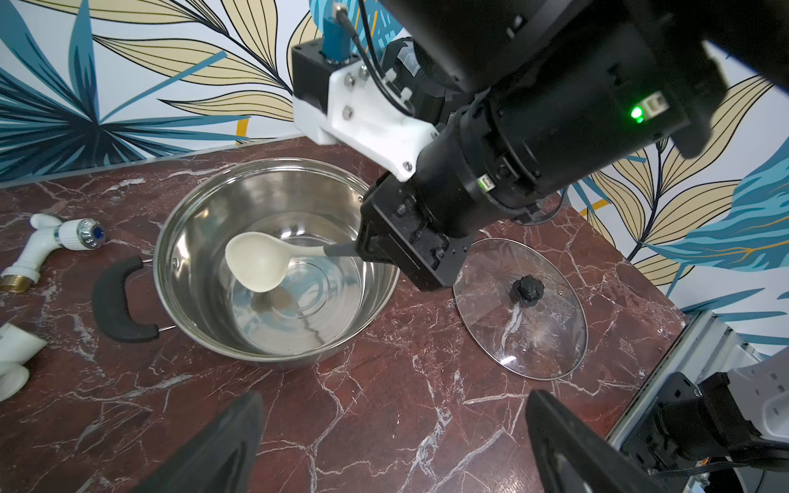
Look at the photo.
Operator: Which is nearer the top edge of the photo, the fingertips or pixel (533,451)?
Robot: the fingertips
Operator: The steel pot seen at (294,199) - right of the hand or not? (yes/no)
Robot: no
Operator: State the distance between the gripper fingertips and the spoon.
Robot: 316 mm
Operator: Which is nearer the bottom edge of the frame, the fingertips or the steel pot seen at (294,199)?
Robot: the fingertips
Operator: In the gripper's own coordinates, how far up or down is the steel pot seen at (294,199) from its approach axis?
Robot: down 43 mm
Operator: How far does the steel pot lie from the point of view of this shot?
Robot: 417 mm
